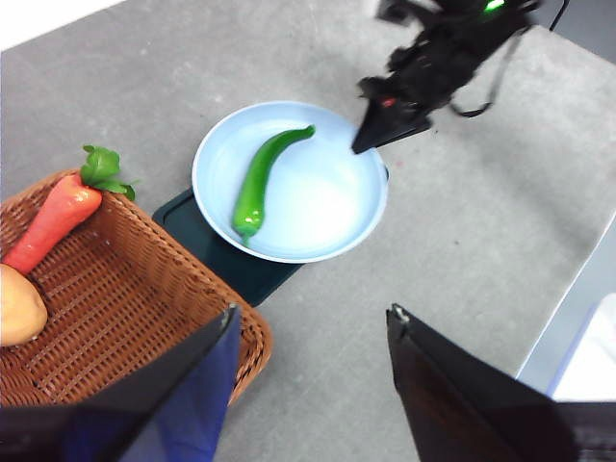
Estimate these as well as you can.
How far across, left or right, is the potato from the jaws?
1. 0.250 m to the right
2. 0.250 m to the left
2. 0.250 m to the left

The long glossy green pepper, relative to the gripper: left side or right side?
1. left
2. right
1. left

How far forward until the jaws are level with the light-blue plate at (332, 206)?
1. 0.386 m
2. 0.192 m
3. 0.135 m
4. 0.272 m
1. 0.386 m

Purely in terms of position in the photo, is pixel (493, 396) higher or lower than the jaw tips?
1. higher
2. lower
2. lower

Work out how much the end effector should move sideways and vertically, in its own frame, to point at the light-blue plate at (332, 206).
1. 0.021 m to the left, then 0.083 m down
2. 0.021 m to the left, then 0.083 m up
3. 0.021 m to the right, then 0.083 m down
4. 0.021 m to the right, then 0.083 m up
3. 0.021 m to the right, then 0.083 m down

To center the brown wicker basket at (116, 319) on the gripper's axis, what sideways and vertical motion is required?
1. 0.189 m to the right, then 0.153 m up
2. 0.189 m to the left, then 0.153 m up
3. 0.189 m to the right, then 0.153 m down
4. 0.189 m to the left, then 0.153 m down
4. 0.189 m to the left, then 0.153 m down

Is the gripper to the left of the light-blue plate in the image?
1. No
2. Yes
2. Yes

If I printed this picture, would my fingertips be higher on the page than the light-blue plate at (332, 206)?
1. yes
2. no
2. no

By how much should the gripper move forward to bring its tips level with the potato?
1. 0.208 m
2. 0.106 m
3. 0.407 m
1. 0.208 m

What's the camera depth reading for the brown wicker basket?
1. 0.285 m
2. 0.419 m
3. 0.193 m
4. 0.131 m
2. 0.419 m

